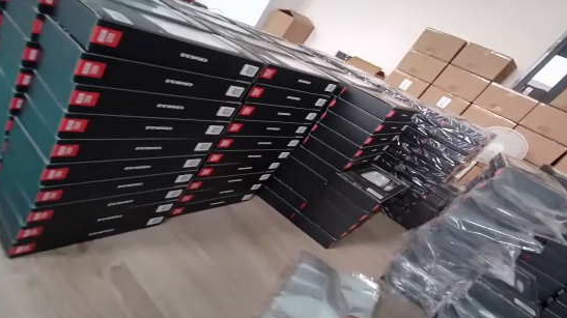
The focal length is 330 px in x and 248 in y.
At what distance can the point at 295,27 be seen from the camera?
121.31 inches

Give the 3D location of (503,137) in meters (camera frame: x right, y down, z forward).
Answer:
(1.309, -0.162, 1.754)

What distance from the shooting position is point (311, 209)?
607 millimetres

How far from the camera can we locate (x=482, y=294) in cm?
44.1

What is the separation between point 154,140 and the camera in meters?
0.366

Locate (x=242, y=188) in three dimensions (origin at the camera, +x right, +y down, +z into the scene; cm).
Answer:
(-6.2, 6.4, 59.2)

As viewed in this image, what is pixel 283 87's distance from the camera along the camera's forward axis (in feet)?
1.407

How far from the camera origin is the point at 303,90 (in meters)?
0.457

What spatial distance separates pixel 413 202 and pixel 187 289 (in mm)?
531

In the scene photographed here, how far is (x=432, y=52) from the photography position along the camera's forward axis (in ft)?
7.086

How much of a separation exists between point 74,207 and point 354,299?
391mm

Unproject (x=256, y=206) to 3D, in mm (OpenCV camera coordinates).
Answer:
(-41, 114, 644)

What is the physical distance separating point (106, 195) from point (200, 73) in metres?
0.204

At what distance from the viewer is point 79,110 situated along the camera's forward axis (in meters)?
0.293

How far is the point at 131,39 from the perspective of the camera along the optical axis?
267mm
